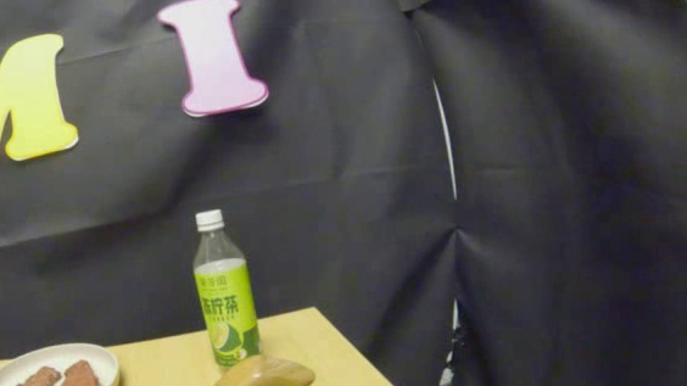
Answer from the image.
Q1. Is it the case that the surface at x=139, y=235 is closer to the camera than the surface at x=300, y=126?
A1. Yes

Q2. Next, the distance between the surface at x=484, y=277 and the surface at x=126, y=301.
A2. Approx. 756 mm

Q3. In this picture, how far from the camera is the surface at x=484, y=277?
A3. Approx. 822 mm

